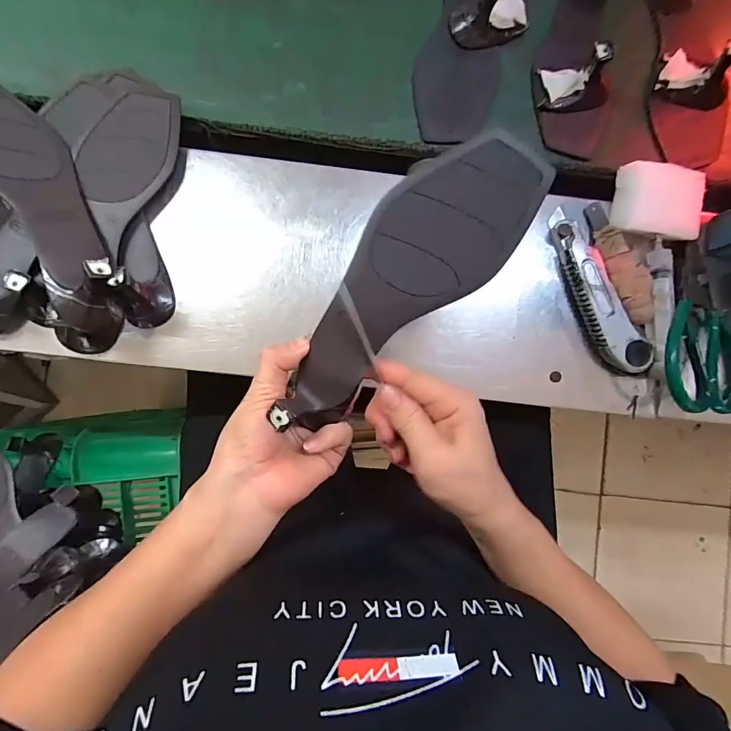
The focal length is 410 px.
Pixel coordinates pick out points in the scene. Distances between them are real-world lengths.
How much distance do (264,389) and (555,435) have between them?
120.0 cm

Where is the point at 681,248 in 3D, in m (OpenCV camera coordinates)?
(0.294, -0.109, 0.381)

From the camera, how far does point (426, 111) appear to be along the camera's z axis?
15.72 inches

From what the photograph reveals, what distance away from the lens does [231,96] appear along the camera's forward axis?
392 millimetres

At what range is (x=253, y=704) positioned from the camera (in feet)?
0.549

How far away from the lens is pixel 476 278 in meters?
0.257

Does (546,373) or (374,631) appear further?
(546,373)

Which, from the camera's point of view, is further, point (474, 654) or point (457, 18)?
point (457, 18)

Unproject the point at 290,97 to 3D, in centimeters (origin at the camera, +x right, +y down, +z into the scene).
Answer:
(-7.2, -25.7, 39.3)

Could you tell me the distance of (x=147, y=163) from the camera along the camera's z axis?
0.351m

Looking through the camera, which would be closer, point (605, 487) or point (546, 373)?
point (546, 373)

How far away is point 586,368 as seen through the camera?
39.0 centimetres

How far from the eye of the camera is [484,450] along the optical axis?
270 millimetres

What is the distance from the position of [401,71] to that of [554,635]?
18.65 inches

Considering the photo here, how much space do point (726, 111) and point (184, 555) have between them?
2.091 ft

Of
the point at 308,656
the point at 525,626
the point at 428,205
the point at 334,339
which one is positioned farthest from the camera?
the point at 334,339

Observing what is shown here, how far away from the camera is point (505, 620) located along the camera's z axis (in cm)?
21.1

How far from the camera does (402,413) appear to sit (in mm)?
275

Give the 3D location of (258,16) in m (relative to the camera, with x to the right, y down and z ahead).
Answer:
(-0.101, -0.330, 0.387)

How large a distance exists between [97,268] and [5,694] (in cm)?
27.0

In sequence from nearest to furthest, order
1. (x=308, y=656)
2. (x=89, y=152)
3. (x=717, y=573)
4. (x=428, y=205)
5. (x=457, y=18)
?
1. (x=308, y=656)
2. (x=428, y=205)
3. (x=89, y=152)
4. (x=457, y=18)
5. (x=717, y=573)

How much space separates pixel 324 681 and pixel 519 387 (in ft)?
0.927

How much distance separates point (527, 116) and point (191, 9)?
1.121 feet
